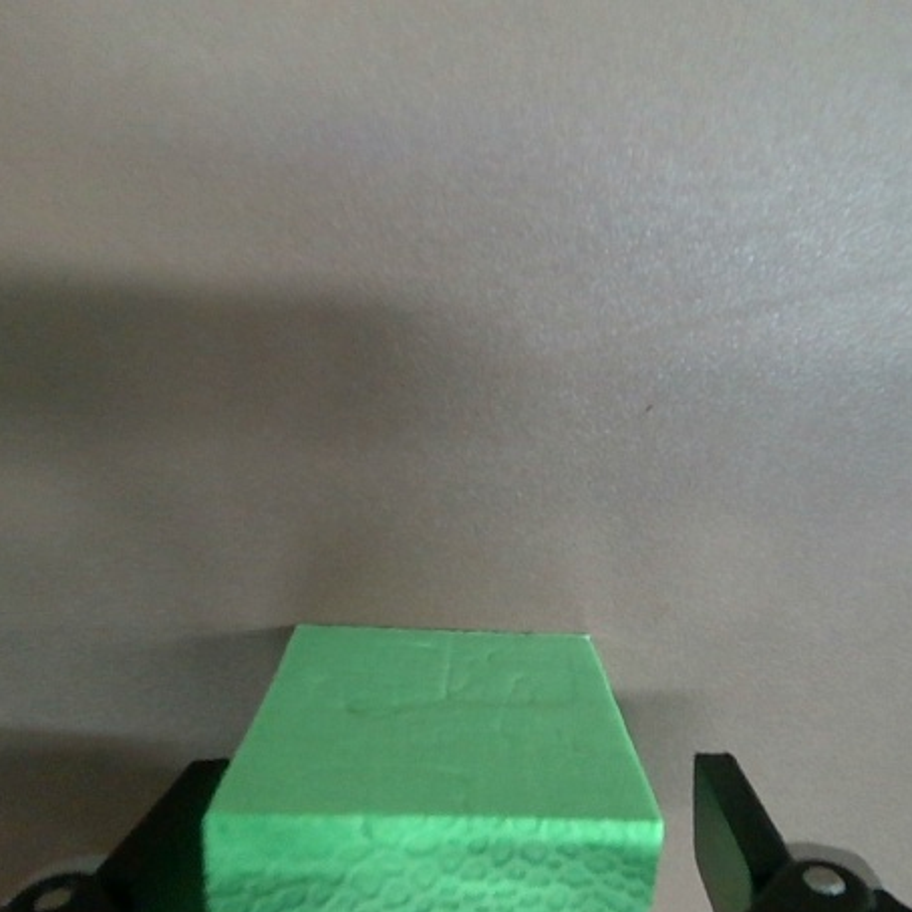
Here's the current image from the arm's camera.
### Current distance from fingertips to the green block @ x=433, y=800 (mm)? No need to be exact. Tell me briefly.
62 mm in a straight line.

